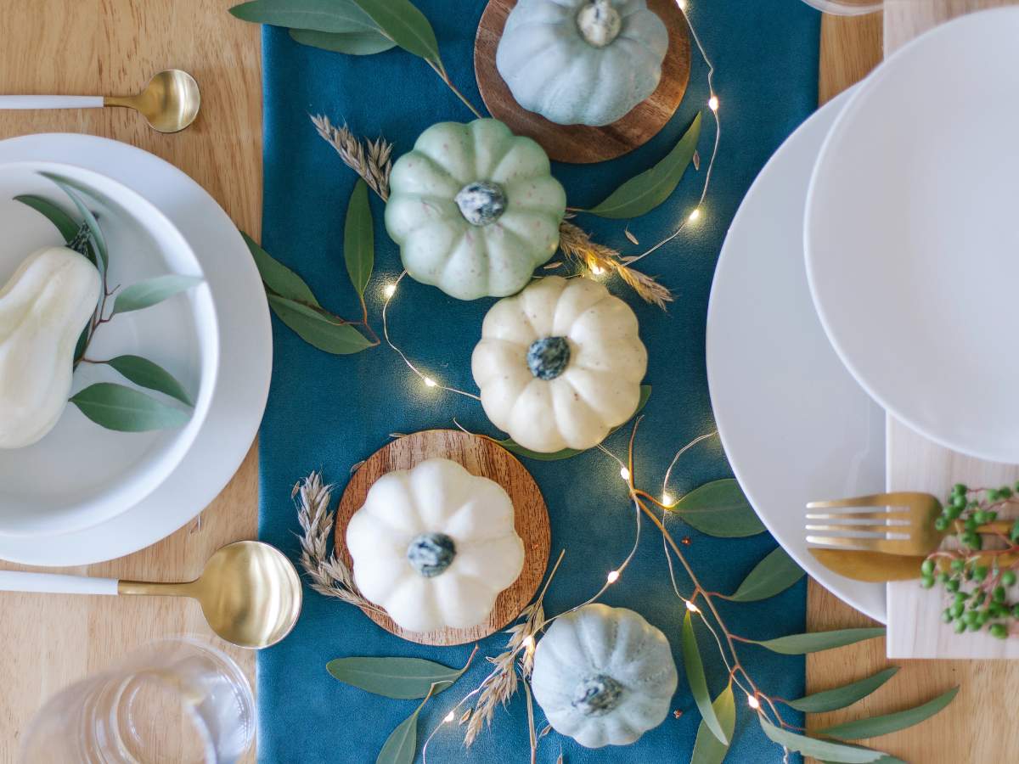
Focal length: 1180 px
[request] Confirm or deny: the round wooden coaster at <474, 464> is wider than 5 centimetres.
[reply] yes
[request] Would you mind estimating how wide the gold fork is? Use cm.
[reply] around 3 centimetres
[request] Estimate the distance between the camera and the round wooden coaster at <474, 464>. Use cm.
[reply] around 62 centimetres
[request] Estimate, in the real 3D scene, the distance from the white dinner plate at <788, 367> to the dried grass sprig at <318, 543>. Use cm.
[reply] around 25 centimetres
